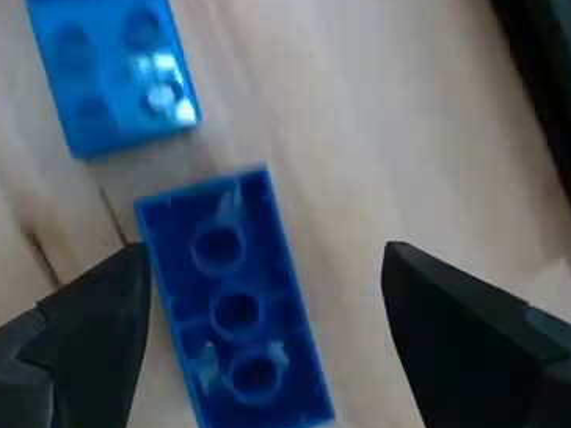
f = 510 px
Operator: Before approaching the square blue block located at (112, 52), how far must I move horizontally and vertically to be lined up?
Options: 3 centimetres to the left, 4 centimetres up | 3 centimetres to the left, 4 centimetres down | 3 centimetres to the right, 4 centimetres down | 3 centimetres to the right, 4 centimetres up
Robot: 3 centimetres to the left, 4 centimetres up
Operator: Along the gripper's forward direction, how far do the fingertips have left to the square blue block located at (112, 52)? No need to be exact.
Robot: 2 centimetres
Operator: Tell me the distance from the viewpoint to the long blue block located at (232, 311).
Options: 37 centimetres | 12 centimetres | 21 centimetres
Robot: 12 centimetres
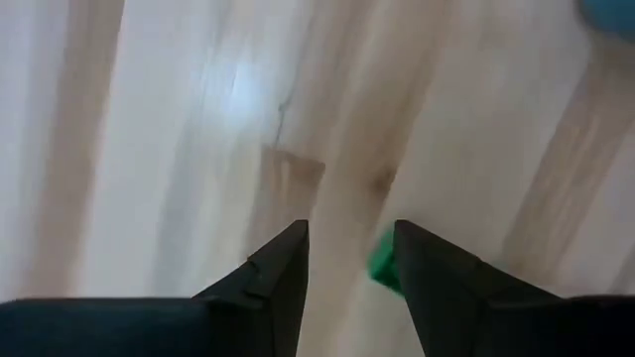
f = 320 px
Operator: Before approaching the green brick located at (382, 267), how far must I move horizontally and vertically to be lined up?
Options: 3 centimetres to the left, 7 centimetres down | 3 centimetres to the right, 7 centimetres down | 3 centimetres to the left, 7 centimetres up | 3 centimetres to the right, 7 centimetres up
Robot: 3 centimetres to the right, 7 centimetres down
Operator: Along the gripper's forward direction, how far do the fingertips have left to the green brick located at (382, 267)?
Options: 4 centimetres | 8 centimetres
Robot: 8 centimetres
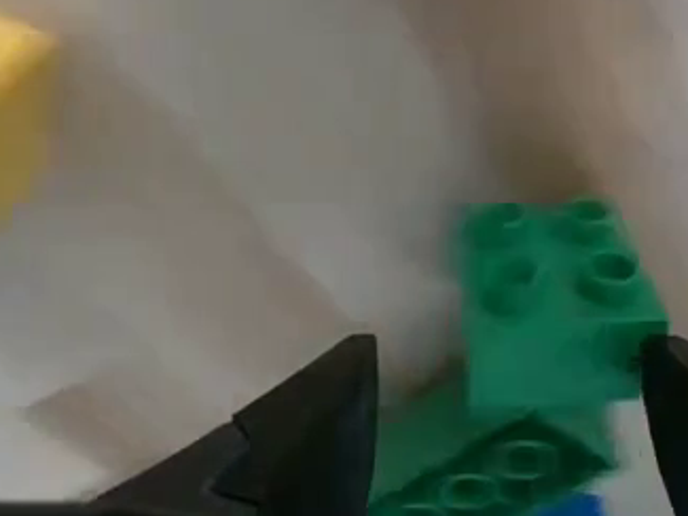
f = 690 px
Operator: Before approaching the green block located at (564, 303), how far must I move horizontally and vertically to be lined up? No need to be exact.
Robot: 1 centimetre to the right, 1 centimetre up
